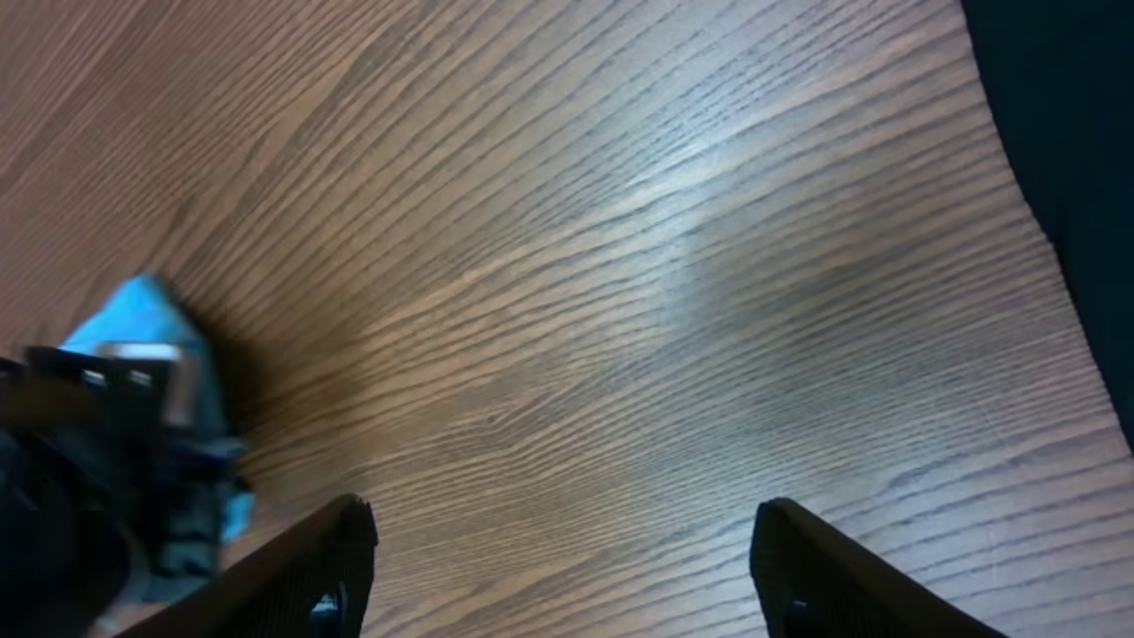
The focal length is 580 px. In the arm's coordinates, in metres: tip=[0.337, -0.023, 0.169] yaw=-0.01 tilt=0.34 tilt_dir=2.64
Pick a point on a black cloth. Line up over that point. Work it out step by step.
Black cloth: at (1053, 45)
Going straight down, the gripper lands at: (683, 294)
Gap right in the picture ≈ 0.118 m
Gap up in the picture ≈ 0.097 m
Picture right, in the arm's axes = (cos(yaw), sin(yaw)) = (cos(-0.01), sin(-0.01)) = (1.000, -0.010)
Picture up, in the arm's axes = (-sin(yaw), cos(yaw)) = (0.010, 1.000)
Move = gap right × picture right + gap up × picture up = 0.118 × (1.000, -0.010) + 0.097 × (0.010, 1.000) = (0.119, 0.096) m
Target = tip + move = (0.337, -0.023) + (0.119, 0.096) = (0.456, 0.073) m
Distance to move = √(0.119² + 0.096²) = 0.153 m
Already lined up (within 0.02 m)? 0.153 ≥ 0.02, so no
